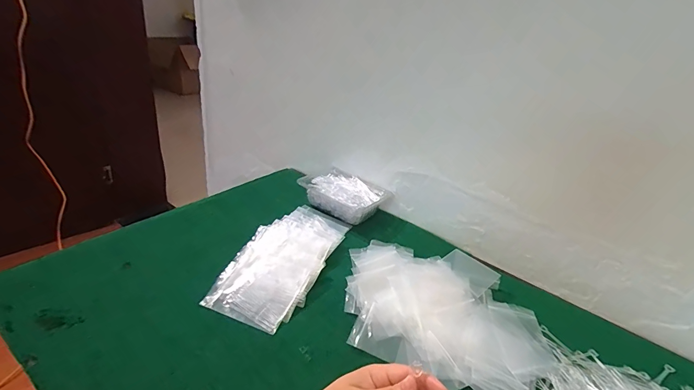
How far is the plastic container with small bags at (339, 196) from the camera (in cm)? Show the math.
Edge pixels: (300, 177), (375, 212)
True size ≈ 18.1 cm
Size in the image = √((375 - 300)² + (212 - 177)²) = 83 px
Focal length ≈ 360 px
Distance from the camera = focal length × true size / size in the image = 360 × 18.1 / 83 = 78.5 cm
